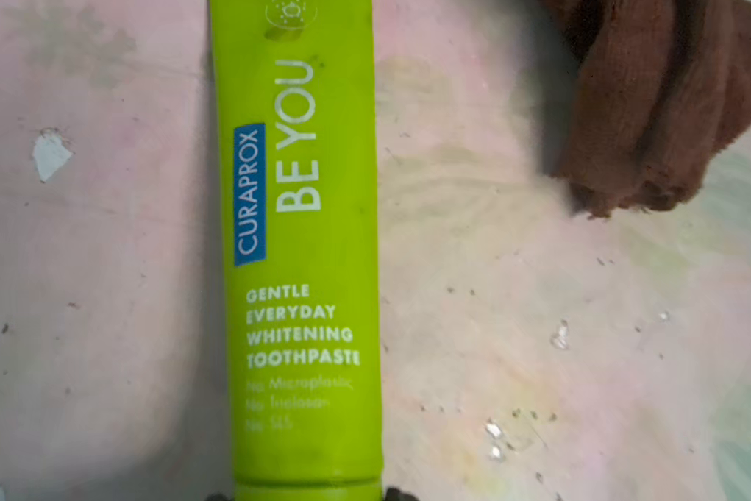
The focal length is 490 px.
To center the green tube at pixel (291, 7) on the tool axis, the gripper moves one centimetre to the left and seven centimetres up.
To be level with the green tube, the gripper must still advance seven centimetres.
